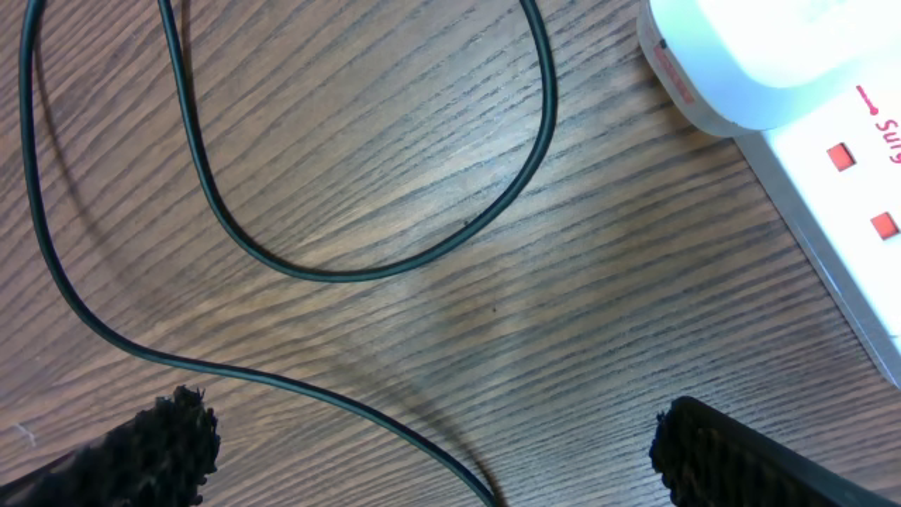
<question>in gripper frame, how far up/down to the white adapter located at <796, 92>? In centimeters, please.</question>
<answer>The up/down move of the end effector in its own frame that lines it up with the white adapter located at <796, 92> is 6.2 centimeters up.</answer>
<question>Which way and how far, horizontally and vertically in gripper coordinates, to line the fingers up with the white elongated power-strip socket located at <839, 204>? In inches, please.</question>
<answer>The gripper should go 4.3 inches right and 1.2 inches up.</answer>
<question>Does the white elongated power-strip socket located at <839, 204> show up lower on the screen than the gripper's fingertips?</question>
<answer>No.</answer>
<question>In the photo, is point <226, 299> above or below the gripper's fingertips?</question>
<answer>Point <226, 299> appears above the gripper's fingertips in the photo.</answer>
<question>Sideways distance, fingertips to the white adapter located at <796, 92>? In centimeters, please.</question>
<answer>Estimate: 7.4 centimeters right.</answer>
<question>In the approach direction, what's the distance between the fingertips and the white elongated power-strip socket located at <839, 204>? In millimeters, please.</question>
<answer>Approximately 48 millimeters.</answer>
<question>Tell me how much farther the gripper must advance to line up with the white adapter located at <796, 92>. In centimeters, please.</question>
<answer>I'd say 3.0 centimeters.</answer>
